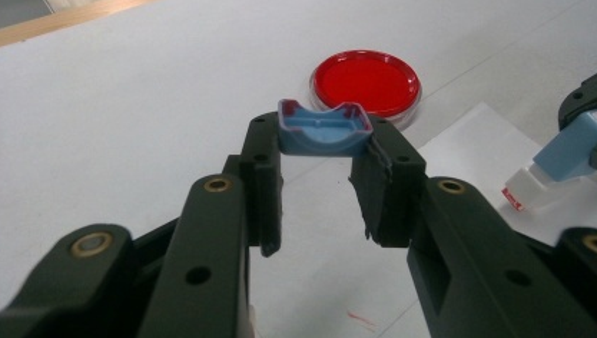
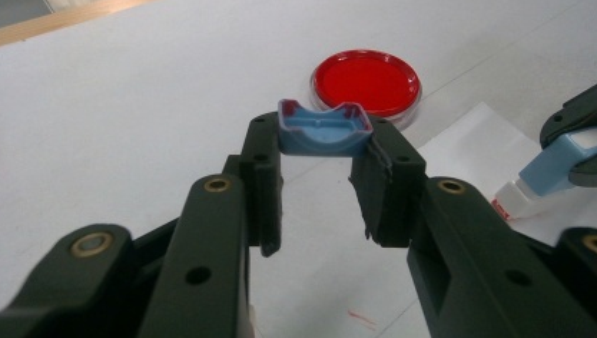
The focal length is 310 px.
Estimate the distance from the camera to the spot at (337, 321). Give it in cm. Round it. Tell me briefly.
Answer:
The depth is 14 centimeters.
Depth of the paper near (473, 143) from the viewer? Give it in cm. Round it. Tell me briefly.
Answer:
Depth: 20 centimeters.
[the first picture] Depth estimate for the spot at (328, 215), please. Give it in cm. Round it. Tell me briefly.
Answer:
It's roughly 18 centimeters from the lens.
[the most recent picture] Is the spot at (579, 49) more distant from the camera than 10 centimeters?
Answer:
yes
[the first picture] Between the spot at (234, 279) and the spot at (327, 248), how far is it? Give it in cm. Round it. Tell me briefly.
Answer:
Looks like 12 centimeters.
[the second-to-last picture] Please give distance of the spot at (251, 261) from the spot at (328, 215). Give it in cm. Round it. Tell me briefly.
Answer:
~5 centimeters
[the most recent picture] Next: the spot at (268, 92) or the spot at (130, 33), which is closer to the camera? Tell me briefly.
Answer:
That would be the spot at (268, 92).
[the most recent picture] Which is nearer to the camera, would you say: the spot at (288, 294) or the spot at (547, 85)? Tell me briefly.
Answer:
The closer one is the spot at (288, 294).
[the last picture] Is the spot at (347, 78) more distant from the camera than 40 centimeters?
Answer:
no
